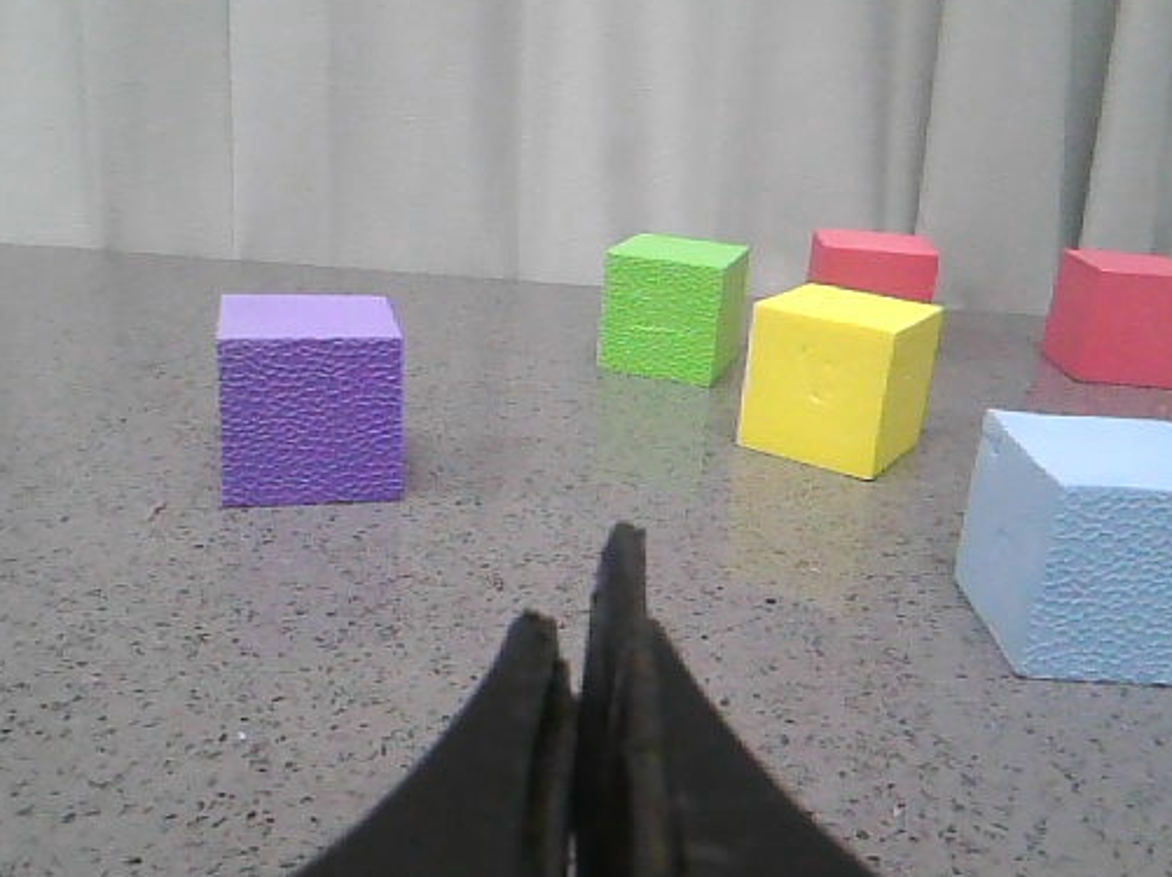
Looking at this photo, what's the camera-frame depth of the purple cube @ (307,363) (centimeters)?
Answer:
About 38.2 centimeters from the camera.
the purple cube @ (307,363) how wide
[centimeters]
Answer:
About 5.8 centimeters across.
